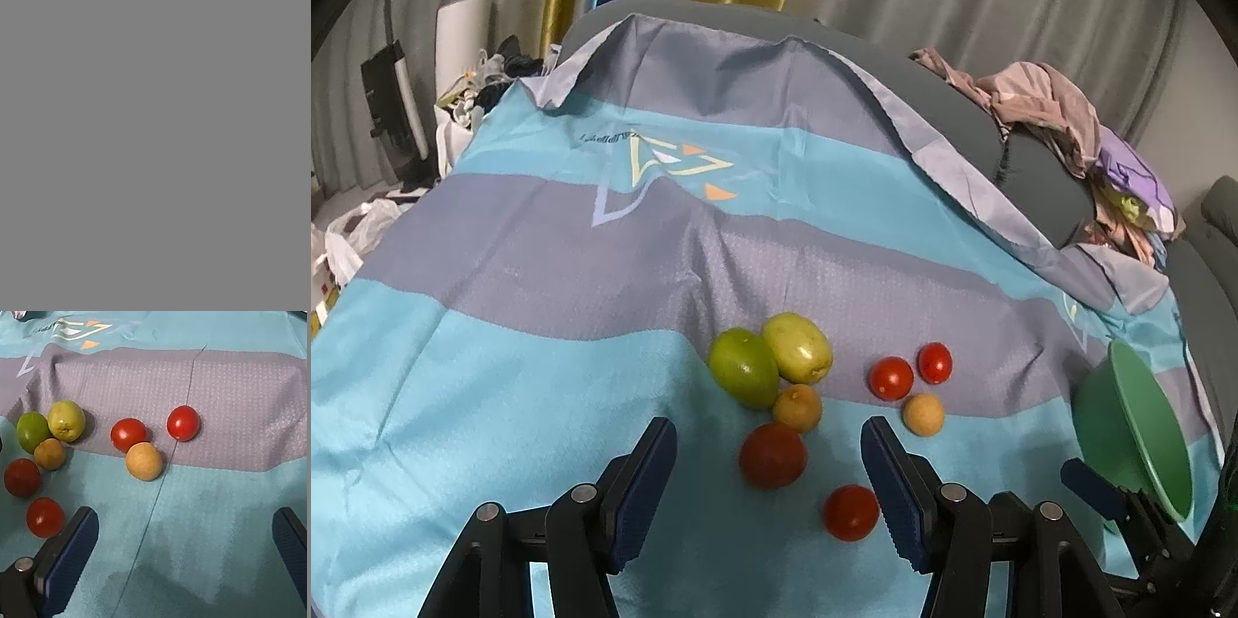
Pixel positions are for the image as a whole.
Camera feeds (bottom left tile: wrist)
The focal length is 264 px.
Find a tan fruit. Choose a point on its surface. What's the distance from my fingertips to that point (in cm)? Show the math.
Where the fingertips would meet: at (190, 514), depth ≈ 12.9 cm
Tan fruit: at (143, 461), depth ≈ 18.2 cm
Ahead = object depth - fingertip depth = 18.2 - 12.9 = 5.3 cm
Right of the fingertips ≈ -3.2 cm
Down from the fingertips ≈ -2.2 cm
Total distance = √(ahead² + right² + down²) = √(5.3² + (-3.2)² + (-2.2)²) = 6.6 cm
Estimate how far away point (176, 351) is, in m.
0.285
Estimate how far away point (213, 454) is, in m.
0.207
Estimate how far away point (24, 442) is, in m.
0.201
